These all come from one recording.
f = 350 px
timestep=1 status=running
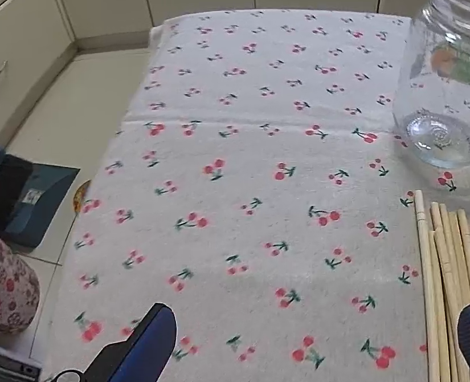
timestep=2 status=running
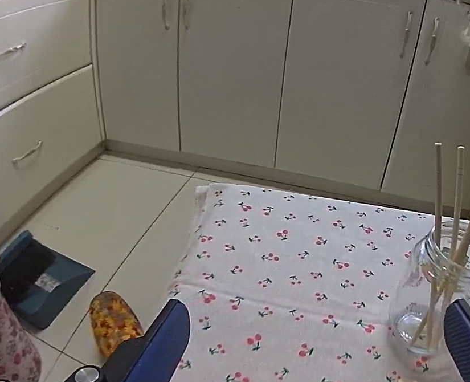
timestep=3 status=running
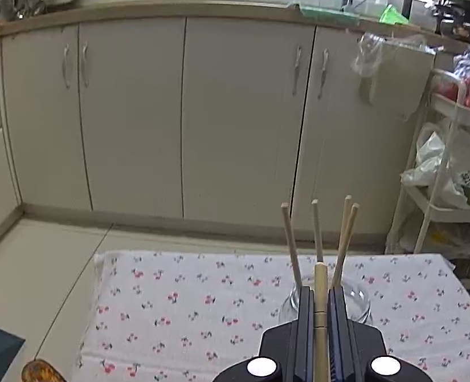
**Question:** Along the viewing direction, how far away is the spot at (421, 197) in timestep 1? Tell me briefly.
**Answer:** I'd estimate 0.201 metres.

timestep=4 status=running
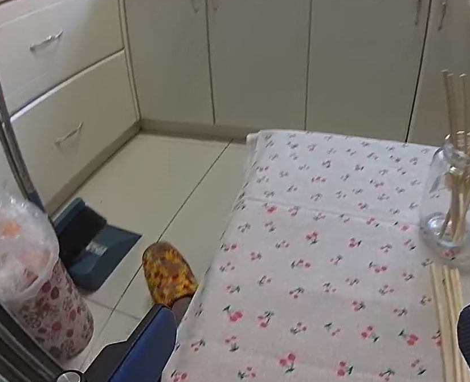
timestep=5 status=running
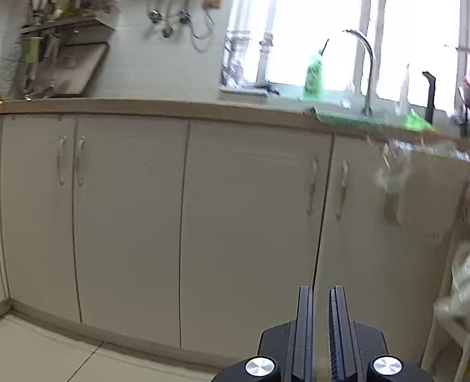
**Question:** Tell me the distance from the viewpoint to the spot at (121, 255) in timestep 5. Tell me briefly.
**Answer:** The depth is 0.995 metres.

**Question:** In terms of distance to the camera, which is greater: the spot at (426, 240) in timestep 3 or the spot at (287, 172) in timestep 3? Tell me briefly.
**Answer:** Looks like the spot at (287, 172) in timestep 3.

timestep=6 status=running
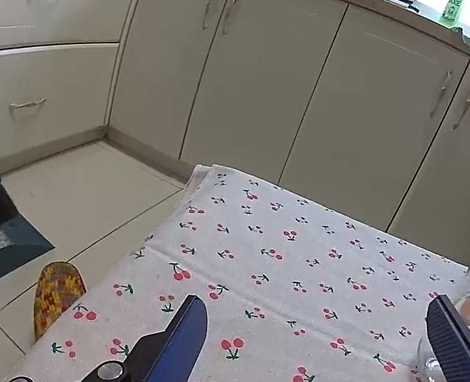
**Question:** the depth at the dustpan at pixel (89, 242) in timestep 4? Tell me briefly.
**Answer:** Looks like 0.888 metres.

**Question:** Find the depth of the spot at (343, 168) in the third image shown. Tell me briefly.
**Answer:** I'd estimate 1.068 metres.

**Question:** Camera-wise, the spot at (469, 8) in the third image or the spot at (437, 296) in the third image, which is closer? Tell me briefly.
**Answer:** That's the spot at (437, 296) in the third image.

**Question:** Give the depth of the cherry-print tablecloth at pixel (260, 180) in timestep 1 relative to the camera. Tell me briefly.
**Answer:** It's about 0.228 metres away.

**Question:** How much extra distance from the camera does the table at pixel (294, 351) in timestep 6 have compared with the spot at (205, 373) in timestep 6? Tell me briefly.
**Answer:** I'd say 0.031 metres.

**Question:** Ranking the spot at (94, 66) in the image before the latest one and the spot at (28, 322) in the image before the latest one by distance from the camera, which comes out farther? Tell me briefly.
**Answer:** the spot at (94, 66) in the image before the latest one

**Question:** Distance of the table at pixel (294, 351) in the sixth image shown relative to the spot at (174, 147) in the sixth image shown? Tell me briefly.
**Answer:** Roughly 1.107 metres in a straight line.

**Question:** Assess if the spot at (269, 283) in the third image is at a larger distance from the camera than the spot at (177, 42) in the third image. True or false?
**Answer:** false

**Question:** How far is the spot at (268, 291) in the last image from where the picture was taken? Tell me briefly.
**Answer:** 0.254 metres, roughly.

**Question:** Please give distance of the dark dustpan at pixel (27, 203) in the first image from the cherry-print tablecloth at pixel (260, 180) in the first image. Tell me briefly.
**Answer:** Straight line: 0.765 metres.

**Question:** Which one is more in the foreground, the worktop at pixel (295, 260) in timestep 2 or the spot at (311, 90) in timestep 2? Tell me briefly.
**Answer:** It looks like the worktop at pixel (295, 260) in timestep 2 is nearer.

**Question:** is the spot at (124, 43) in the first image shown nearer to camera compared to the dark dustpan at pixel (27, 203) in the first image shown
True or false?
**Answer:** false

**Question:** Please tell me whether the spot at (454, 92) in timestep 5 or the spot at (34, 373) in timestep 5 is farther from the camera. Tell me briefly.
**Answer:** The farther one is the spot at (454, 92) in timestep 5.

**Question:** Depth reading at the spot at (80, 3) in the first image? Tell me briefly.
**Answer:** Estimated at 1.083 metres.

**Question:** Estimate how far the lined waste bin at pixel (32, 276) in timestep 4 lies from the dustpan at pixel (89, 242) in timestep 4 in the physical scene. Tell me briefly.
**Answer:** Roughly 0.299 metres.

